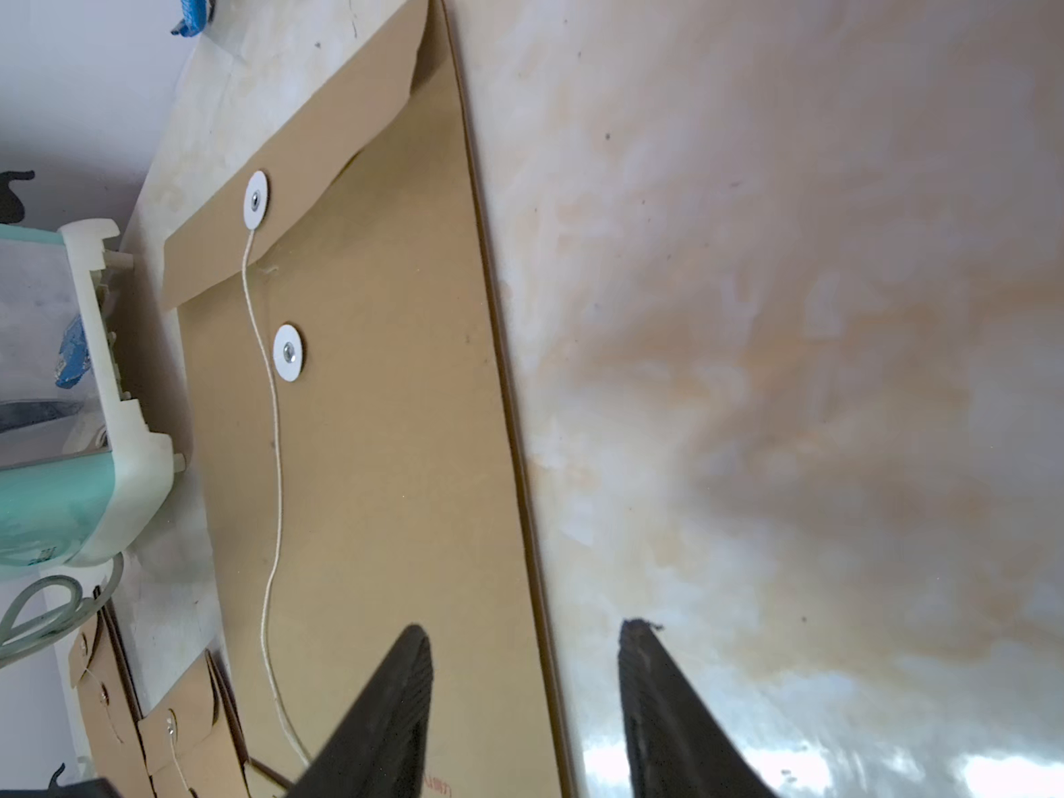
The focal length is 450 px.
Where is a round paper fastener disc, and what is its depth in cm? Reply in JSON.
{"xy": [288, 344], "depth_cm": 20.9}
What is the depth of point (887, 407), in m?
0.087
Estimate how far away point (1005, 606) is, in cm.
8.0
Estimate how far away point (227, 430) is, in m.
0.256
